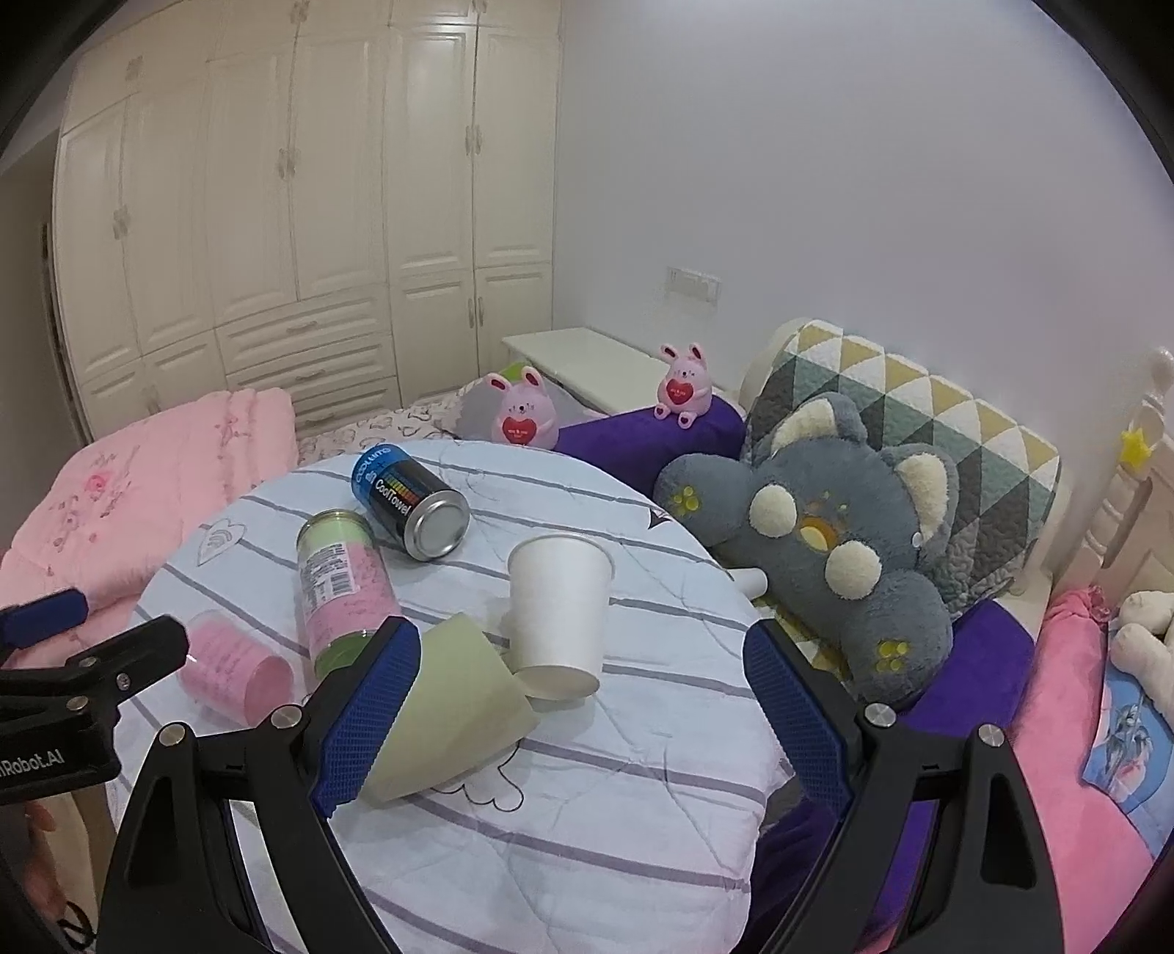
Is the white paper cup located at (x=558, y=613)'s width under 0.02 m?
nope
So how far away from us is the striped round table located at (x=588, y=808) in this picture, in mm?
202 mm or so.
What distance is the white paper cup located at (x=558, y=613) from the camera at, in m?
Somewhere near 0.248 m.
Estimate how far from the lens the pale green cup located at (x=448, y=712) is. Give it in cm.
Approximately 18.9 cm.
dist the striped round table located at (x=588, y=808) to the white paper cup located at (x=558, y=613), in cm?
approx 11.2 cm
